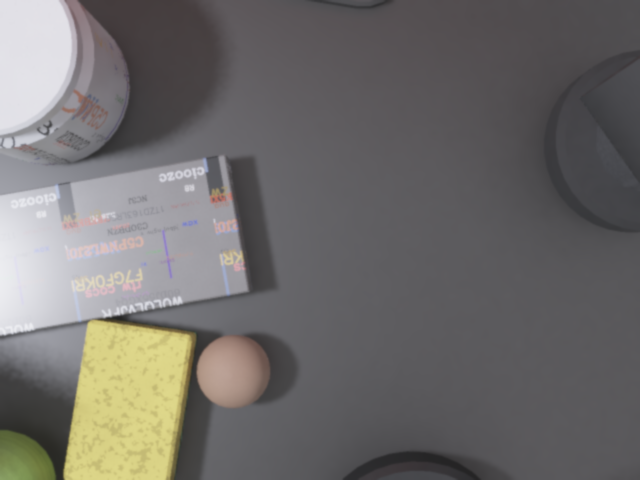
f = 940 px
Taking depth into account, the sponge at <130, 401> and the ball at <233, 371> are 6.0 cm apart.
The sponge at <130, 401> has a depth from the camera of 50.6 cm.
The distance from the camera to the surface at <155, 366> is 50.7 cm.
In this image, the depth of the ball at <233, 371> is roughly 49.6 cm.
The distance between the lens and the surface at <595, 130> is 50.3 cm.
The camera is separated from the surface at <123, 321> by 52.7 cm.
